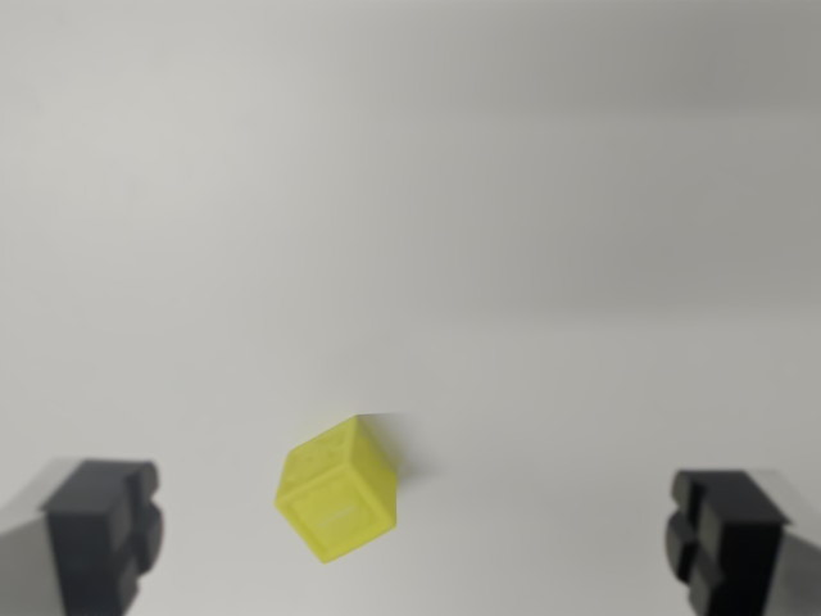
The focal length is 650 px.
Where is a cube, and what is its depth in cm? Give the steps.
Location: (336, 488)
Edges: (309, 442), (365, 543)
Apparent size = sqrt((365 - 309)^2 + (543 - 442)^2) = 115 px
Real size ≈ 7.3 cm
Depth = focal length * real size / apparent size = 650 * 7.3 / 115 = 41.3 cm
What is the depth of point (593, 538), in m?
0.473
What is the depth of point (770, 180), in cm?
38.1
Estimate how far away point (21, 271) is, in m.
0.380
